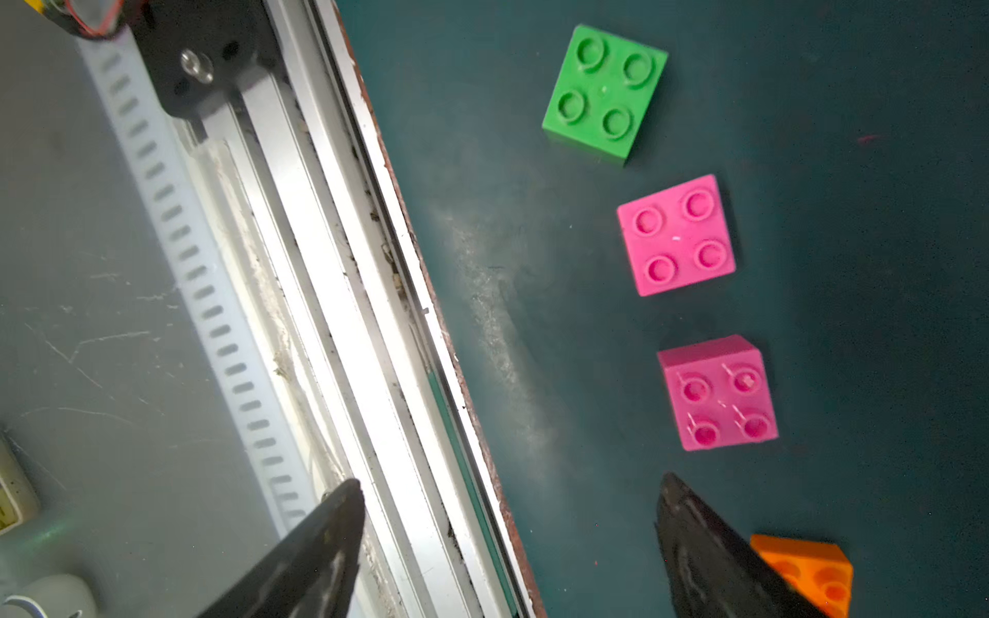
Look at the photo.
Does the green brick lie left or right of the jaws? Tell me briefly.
That's right.

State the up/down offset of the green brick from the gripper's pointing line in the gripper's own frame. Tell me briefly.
A correction of 4 inches up.

